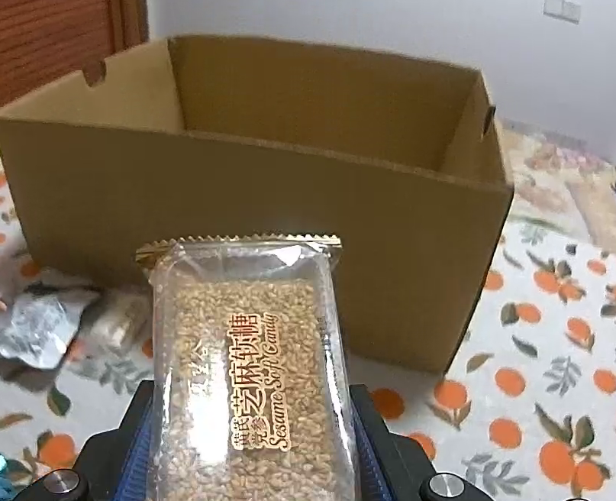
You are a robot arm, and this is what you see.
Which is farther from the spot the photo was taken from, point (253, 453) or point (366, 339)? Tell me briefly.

Point (366, 339) sits farther back.

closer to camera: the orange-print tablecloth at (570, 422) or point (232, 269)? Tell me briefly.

The nearer one is point (232, 269).

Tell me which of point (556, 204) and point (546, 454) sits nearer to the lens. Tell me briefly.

Point (546, 454).

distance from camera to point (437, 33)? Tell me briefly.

Estimated at 1865 mm.

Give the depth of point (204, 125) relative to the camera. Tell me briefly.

467 mm, roughly.

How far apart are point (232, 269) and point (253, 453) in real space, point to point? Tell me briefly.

I get 52 mm.

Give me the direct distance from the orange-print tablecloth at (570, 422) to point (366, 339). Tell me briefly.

Looks like 136 mm.

